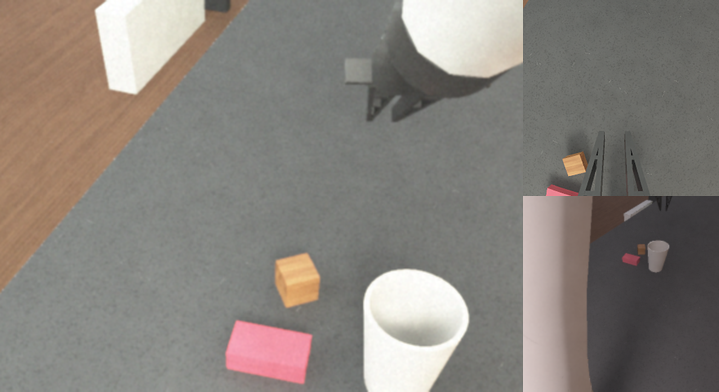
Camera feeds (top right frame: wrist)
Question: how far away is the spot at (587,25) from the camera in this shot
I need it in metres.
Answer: Its depth is about 0.31 metres.

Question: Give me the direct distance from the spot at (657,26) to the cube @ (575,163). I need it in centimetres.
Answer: I'd say 29 centimetres.

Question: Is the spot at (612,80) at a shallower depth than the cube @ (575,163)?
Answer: No.

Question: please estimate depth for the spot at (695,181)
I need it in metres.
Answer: About 0.28 metres from the camera.

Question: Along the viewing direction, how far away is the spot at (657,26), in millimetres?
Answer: 317 millimetres or so.

